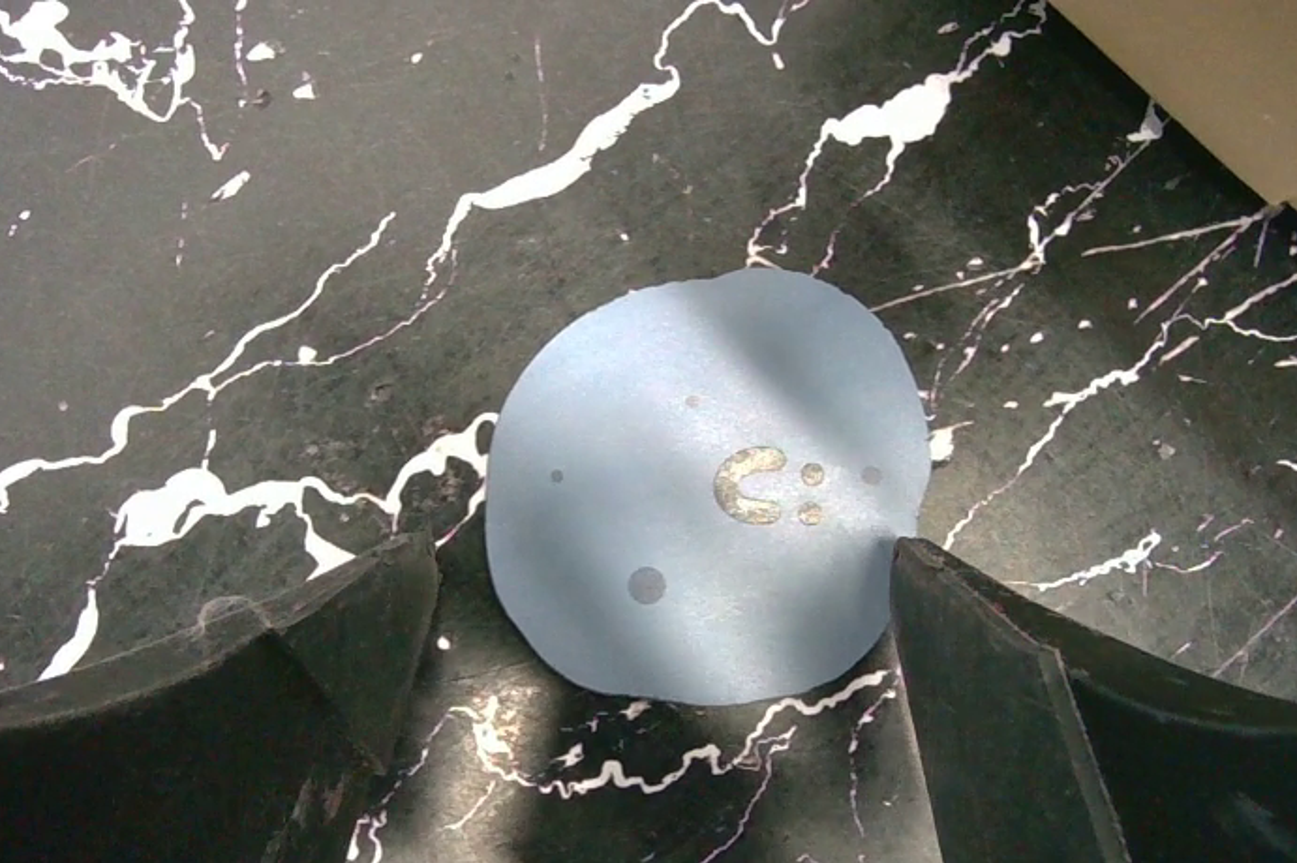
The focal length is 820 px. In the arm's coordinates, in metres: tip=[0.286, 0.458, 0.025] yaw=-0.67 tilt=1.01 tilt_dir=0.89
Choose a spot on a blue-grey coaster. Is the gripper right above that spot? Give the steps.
Blue-grey coaster: pixel (712, 460)
Spot straight below the gripper: (657, 555)
Offset right in the image ≈ 0.011 m
Offset up in the image ≈ 0.019 m
Image right, in the arm's axes = (cos(yaw), sin(yaw)) = (cos(-0.67), sin(-0.67)) = (0.784, -0.621)
Image up, in the arm's axes = (-sin(yaw), cos(yaw)) = (0.621, 0.784)
Move = offset right * image right + offset up * image up = 0.011 * (0.784, -0.621) + 0.019 * (0.621, 0.784) = (0.020, 0.008) m
Goal = tip + move = (0.286, 0.458) + (0.020, 0.008) = (0.306, 0.466) m
Distance to move = sqrt(0.020^2 + 0.008^2) = 0.022 m
Lined up (within 0.02 m)? 0.022 >= 0.02, so no
